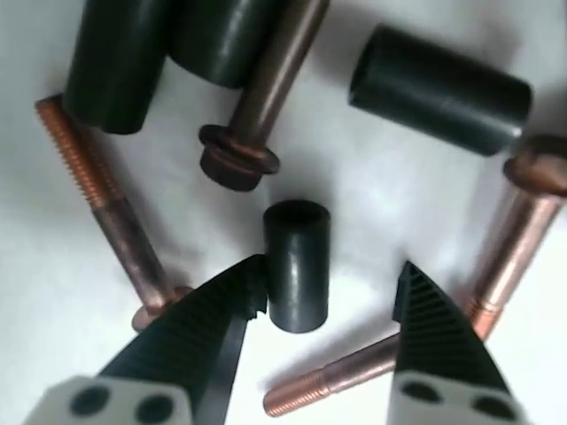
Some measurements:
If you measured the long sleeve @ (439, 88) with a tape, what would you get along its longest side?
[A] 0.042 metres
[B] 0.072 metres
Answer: A
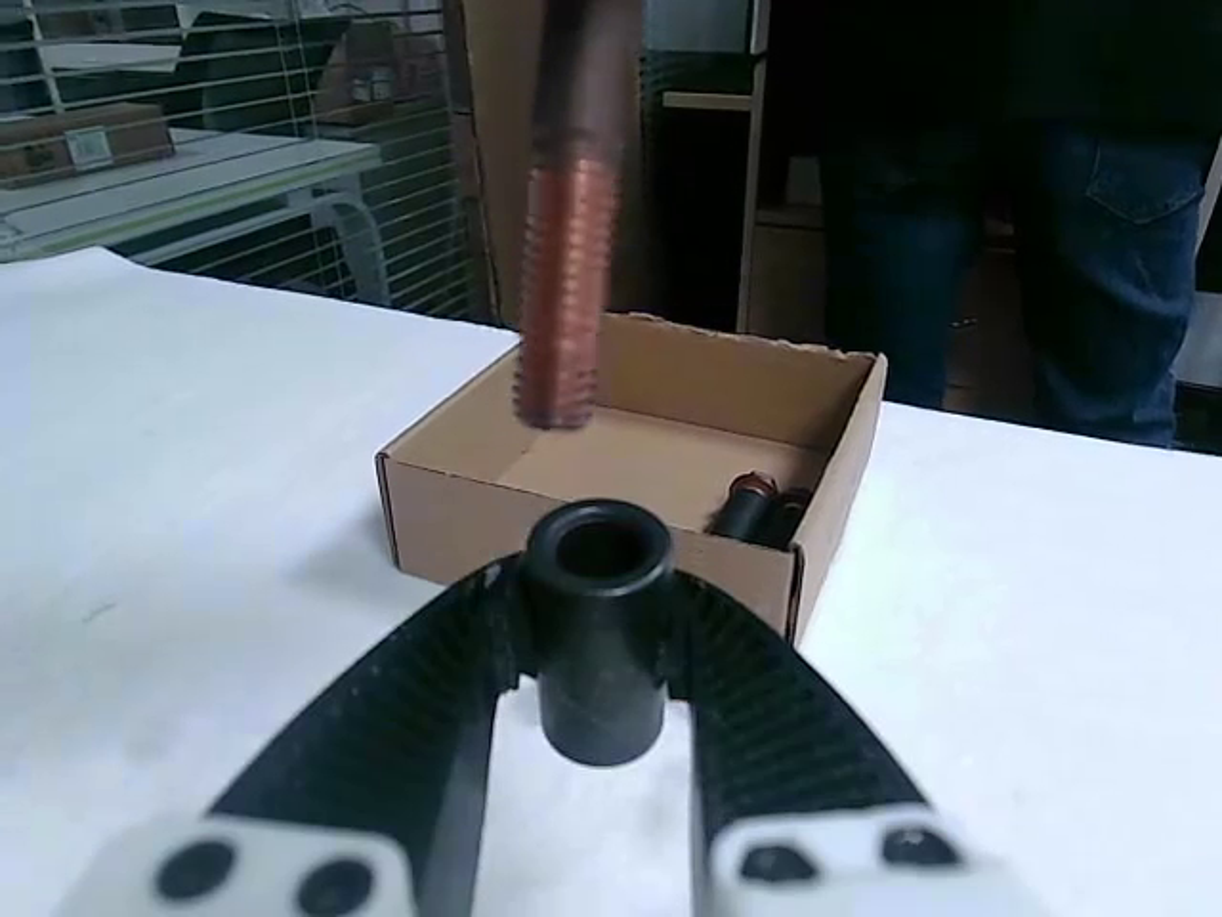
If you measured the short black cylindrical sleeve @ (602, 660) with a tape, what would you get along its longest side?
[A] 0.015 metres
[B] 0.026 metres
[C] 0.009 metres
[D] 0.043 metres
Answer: D
